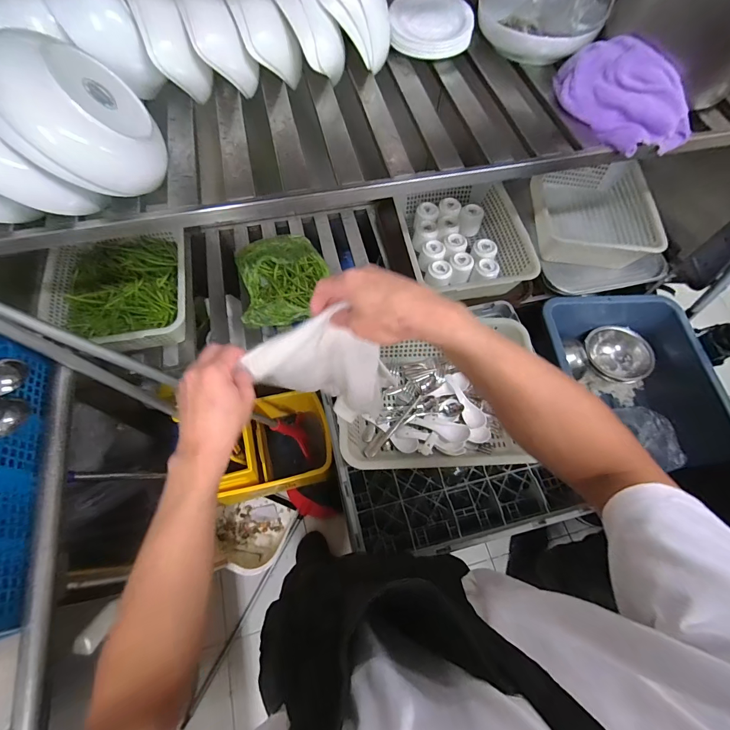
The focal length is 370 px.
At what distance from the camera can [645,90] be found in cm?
57.2

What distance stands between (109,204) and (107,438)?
2.715ft

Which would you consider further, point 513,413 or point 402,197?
point 402,197

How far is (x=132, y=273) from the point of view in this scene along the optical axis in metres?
0.913

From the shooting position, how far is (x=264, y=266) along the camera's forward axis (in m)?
0.950

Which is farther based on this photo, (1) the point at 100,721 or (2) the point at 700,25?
(2) the point at 700,25

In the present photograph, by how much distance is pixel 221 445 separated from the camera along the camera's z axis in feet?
1.233

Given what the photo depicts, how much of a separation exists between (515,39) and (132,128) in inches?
26.40

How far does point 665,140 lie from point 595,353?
0.583 meters

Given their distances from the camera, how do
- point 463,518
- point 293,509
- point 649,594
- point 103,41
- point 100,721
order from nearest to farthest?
point 649,594, point 100,721, point 103,41, point 463,518, point 293,509

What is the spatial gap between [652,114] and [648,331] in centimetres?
65.1

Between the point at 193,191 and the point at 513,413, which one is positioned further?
the point at 193,191

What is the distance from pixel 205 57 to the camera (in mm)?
579

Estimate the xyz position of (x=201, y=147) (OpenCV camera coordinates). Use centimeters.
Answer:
(-25.4, -33.7, 57.3)

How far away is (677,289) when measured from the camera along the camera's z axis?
1172 millimetres

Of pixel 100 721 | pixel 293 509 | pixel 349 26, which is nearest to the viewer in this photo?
pixel 100 721

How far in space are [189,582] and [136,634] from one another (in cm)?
4.9

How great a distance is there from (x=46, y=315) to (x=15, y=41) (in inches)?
22.83

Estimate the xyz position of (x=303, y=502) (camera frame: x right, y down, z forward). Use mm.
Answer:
(-220, 494, 1328)

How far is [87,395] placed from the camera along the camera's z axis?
3.350ft

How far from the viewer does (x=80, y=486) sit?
1.013m

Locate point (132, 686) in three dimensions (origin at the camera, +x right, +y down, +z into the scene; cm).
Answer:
(-18.2, 25.2, 28.9)

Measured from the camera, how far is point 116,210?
52.2 cm
